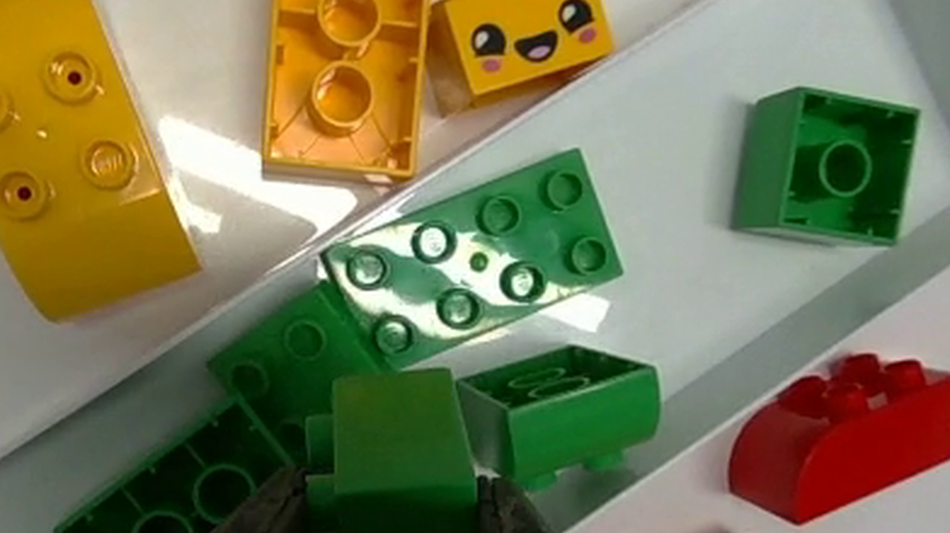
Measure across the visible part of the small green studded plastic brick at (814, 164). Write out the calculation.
Actual span ≈ 3.8 cm
Opposite edges: (742, 153), (907, 180)
Span in pixels = √((907 − 742)² + (180 − 153)²) = 167 px
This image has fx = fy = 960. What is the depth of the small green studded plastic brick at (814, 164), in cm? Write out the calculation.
Depth = focal length × actual span / span in pixels = 960 × 3.8 / 167 = 21.8 cm
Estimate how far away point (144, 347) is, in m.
0.21
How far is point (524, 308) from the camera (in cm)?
21.8
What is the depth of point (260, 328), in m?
0.20
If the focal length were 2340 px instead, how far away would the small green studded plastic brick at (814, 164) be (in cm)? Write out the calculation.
Depth = focal length × actual span / span in pixels = 2340 × 3.8 / 167 = 53.2 cm
